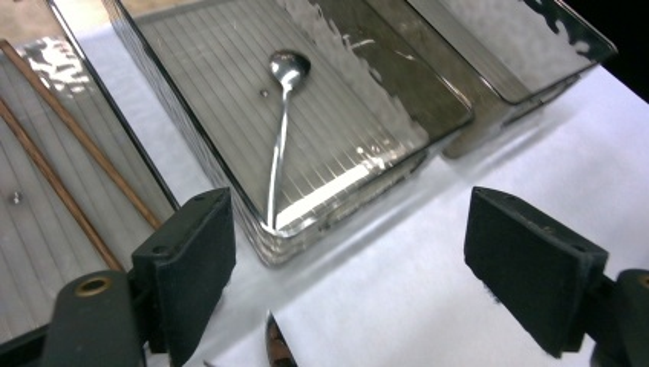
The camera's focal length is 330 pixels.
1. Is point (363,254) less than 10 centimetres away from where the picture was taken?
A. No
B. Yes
A
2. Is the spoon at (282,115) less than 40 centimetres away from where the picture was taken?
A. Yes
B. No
A
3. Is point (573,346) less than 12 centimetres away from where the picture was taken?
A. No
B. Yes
B
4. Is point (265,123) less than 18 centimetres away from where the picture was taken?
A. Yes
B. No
B
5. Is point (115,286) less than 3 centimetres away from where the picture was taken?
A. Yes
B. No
B
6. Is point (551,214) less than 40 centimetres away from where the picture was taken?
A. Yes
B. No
A
